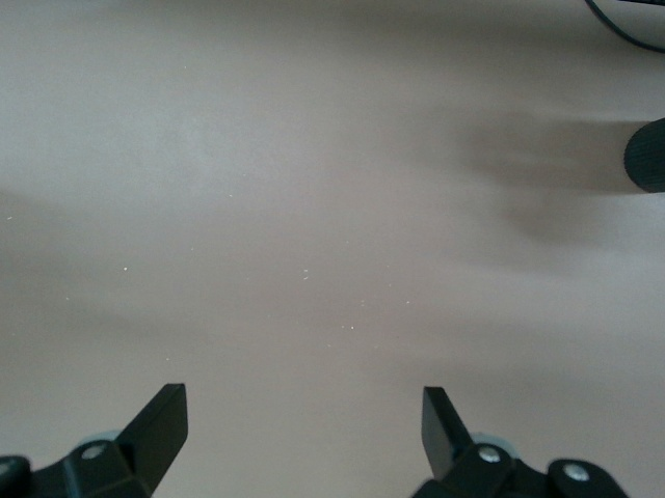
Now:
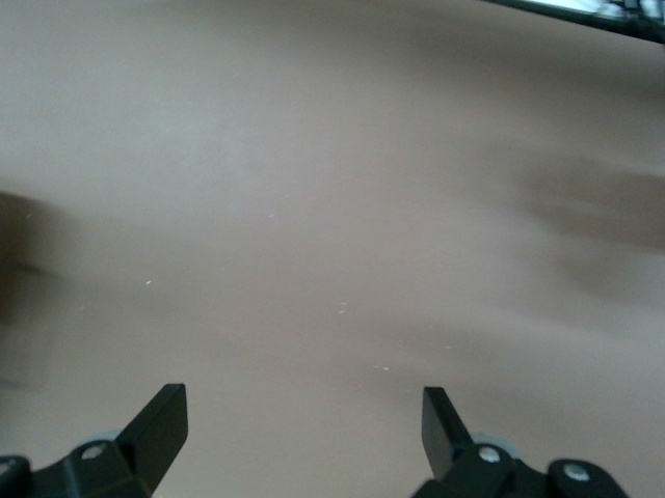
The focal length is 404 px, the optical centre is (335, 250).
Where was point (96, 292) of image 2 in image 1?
[78, 282]
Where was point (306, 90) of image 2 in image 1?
[250, 74]
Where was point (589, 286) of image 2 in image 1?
[536, 233]
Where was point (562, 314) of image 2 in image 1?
[513, 262]
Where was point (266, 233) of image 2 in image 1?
[228, 212]
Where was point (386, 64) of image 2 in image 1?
[322, 42]
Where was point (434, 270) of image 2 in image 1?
[388, 231]
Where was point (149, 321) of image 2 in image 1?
[129, 304]
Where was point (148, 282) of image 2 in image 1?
[124, 269]
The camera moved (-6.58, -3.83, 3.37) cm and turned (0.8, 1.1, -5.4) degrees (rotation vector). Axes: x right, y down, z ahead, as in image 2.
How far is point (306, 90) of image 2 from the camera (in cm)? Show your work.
Same point in image 1: (250, 74)
Lens distortion: small
Without the rotation = (250, 74) rotated by (-0.8, -1.1, 5.4) degrees = (259, 72)
Shift in x = 259 - 306 = -47 px
Pixels from centre = 259 - 335 = -76 px
Depth = (focal length * move right - pixels from centre * move ahead) / shift = (404 * (-6.58) - (-76) * 3.37) / (-47) = (-2658.32 - (-256.12)) / (-47) = -2402.2 / (-47) = 51.1 cm
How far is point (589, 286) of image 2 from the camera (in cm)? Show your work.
Same point in image 1: (536, 233)
Lens distortion: small
Without the rotation = (536, 233) rotated by (-0.8, -1.1, 5.4) degrees = (527, 257)
Shift in x = 527 - 589 = -62 px
Pixels from centre = 527 - 335 = 192 px
Depth = (focal length * move right - pixels from centre * move ahead) / shift = (404 * (-6.58) - 192 * 3.37) / (-62) = (-2658.32 - 647.04) / (-62) = -3305.36 / (-62) = 53.3 cm
